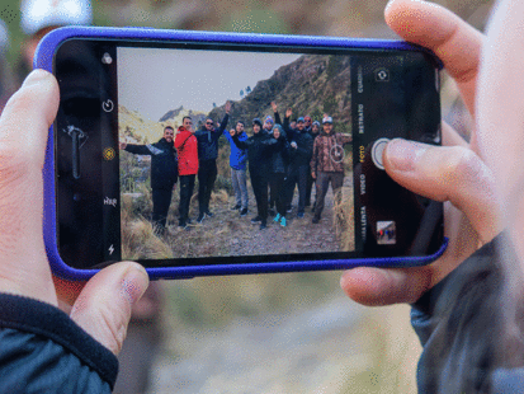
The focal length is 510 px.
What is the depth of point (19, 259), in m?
0.14
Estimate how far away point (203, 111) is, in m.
0.18
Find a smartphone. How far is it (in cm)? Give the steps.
Position in the image: (199, 92)
Opposite edges: (47, 149), (439, 141)
Size in pixels = sqrt((439 - 47)^2 + (149 - 141)^2) = 392 px
Physical size: about 14.1 cm
Distance = focal length * physical size / size in pixels = 510 * 14.1 / 392 = 18.3 cm
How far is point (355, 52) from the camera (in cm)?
19.2
